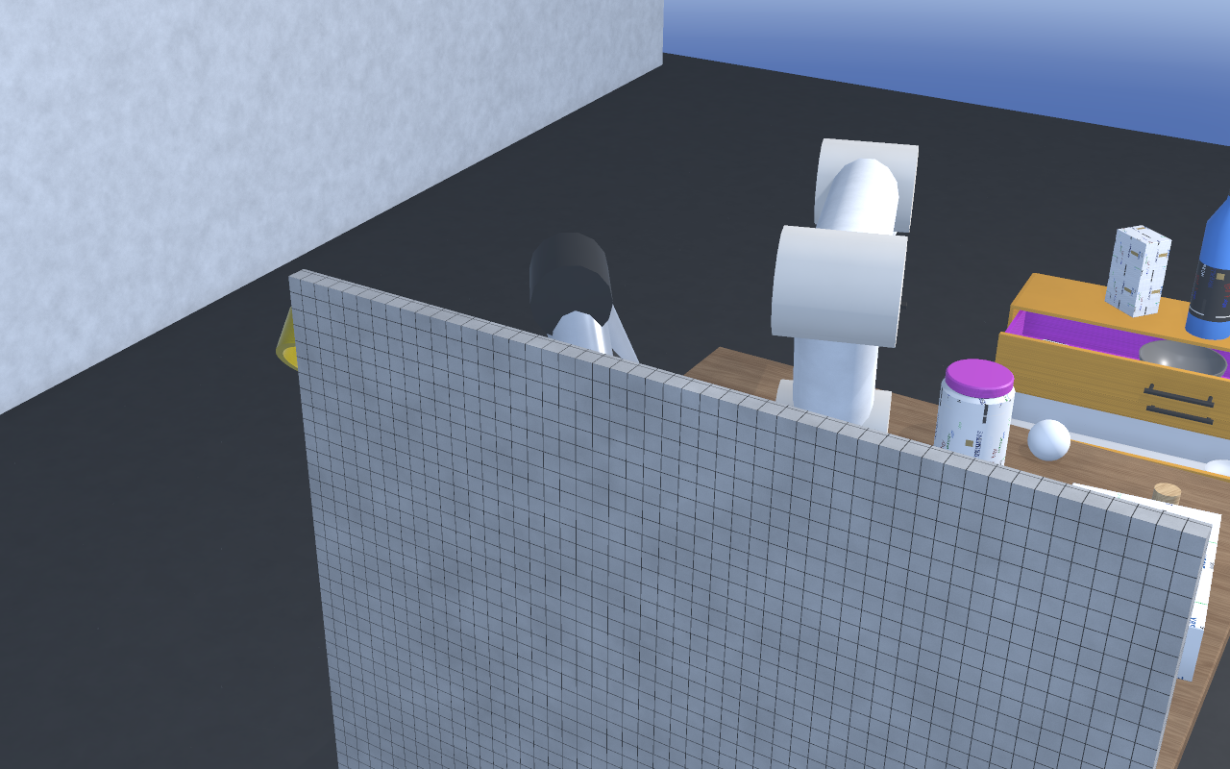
**Estimate the camera's range to the jar located at (975, 409). [centimeters]**
Approximately 177 centimetres

**How far does the ball located at (1048, 440) lie from the point of view of this shot? [centimeters]**
Approximately 183 centimetres

**From where this photo was taken, how far away is the point at (502, 126)? [centimeters]**
Approximately 554 centimetres

**Find which of the point at (895, 458) and the point at (967, 447) lies farther from the camera.**
The point at (967, 447)

**What's the distance between the jar located at (975, 409) and the ball located at (1048, 440)? [centimeters]**
Approximately 13 centimetres

